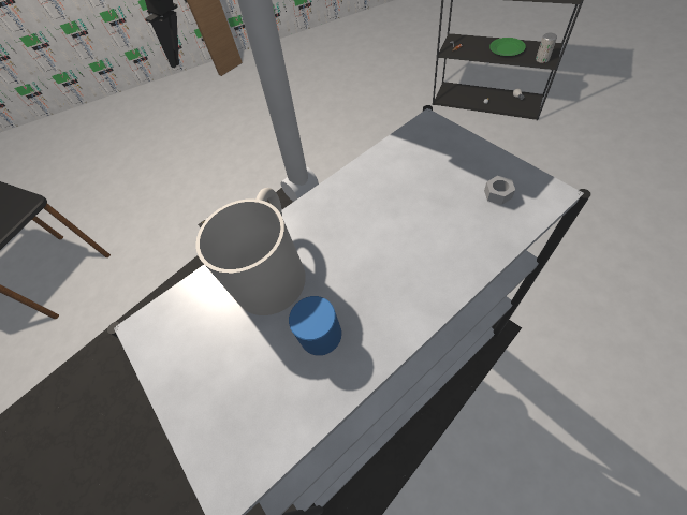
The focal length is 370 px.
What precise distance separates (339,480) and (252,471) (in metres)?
0.402

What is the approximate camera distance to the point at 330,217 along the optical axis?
40.6 cm

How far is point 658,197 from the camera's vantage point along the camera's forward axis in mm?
1760

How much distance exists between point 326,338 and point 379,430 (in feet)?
0.997

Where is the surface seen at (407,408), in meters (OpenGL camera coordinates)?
(0.094, -0.223, -0.540)

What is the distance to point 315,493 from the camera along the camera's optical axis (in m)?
0.498

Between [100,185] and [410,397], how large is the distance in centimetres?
251.5

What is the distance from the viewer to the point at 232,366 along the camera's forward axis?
329 millimetres

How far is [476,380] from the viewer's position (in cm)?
68.4

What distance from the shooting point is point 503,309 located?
1.974 feet

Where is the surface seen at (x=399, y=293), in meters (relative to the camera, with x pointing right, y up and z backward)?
(0.053, -0.034, -0.346)

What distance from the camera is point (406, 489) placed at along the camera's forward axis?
4.153 ft

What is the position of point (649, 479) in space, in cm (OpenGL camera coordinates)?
(100.3, -72.6, -119.8)

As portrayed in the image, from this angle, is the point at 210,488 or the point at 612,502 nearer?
the point at 210,488

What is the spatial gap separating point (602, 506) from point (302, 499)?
1.215m

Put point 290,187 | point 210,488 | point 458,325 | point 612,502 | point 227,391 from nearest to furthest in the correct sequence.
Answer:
point 210,488 < point 227,391 < point 458,325 < point 290,187 < point 612,502

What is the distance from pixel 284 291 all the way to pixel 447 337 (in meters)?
0.229

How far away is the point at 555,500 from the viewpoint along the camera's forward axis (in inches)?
47.21

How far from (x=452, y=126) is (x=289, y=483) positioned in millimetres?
456

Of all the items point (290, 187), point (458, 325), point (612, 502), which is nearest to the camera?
point (458, 325)

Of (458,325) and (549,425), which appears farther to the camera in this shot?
(549,425)

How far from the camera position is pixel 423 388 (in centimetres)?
55.2

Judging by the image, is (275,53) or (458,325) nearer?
(458,325)
